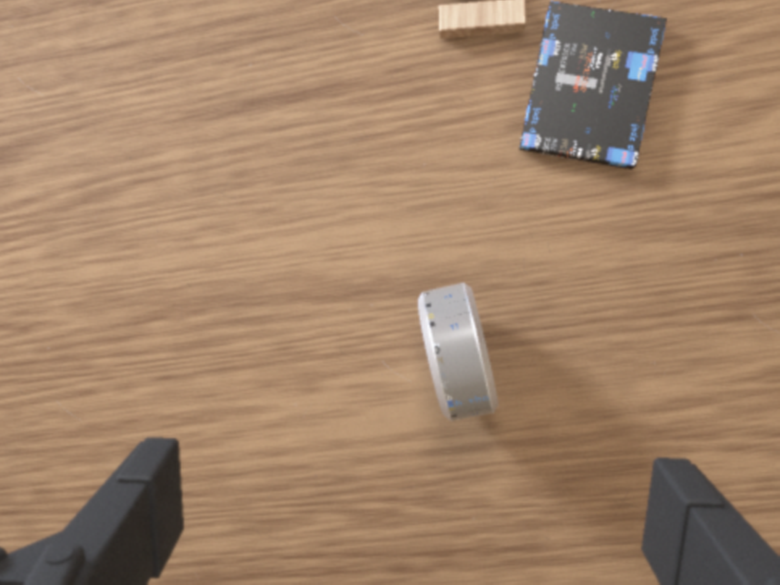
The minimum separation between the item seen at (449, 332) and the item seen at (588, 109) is 105 millimeters.
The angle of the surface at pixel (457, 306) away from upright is 45 degrees.
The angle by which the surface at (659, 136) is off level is 0 degrees.
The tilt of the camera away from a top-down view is 6 degrees.
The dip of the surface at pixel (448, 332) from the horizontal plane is 22 degrees.
